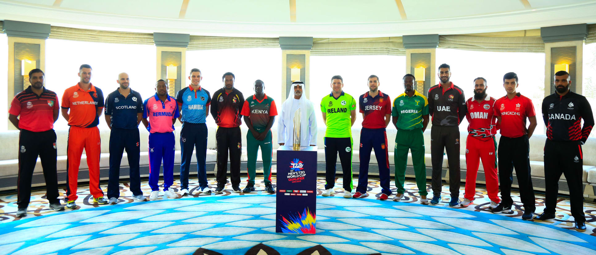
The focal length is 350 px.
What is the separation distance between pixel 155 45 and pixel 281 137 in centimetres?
416

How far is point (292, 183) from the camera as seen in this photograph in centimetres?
326

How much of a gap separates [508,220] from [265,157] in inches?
124

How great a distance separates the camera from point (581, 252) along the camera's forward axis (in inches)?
115

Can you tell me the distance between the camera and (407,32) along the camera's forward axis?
6934mm

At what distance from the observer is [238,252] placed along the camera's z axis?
2.76m

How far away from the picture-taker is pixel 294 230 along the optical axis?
3.29 m

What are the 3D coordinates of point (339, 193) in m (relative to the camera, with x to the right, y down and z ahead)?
(0.61, 0.97, 5.13)

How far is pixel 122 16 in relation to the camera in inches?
250

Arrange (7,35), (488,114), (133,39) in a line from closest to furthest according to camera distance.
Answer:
1. (488,114)
2. (7,35)
3. (133,39)

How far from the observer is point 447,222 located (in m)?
3.68

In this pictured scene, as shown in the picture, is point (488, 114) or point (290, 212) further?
point (488, 114)

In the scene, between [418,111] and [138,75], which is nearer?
[418,111]

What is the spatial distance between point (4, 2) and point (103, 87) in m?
2.21

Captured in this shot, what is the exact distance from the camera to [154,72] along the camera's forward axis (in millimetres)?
7422

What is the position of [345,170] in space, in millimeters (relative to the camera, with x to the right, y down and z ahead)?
(666, 593, 4855)

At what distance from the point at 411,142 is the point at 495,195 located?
1.16m

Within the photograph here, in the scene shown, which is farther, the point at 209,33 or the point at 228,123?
the point at 209,33

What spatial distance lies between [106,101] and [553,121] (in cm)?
518

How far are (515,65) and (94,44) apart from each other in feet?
27.9

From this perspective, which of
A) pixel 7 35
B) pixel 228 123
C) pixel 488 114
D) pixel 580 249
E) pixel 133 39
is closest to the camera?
pixel 580 249

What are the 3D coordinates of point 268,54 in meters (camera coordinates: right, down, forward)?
(-0.67, -1.64, 7.91)

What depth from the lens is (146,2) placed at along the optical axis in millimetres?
5844
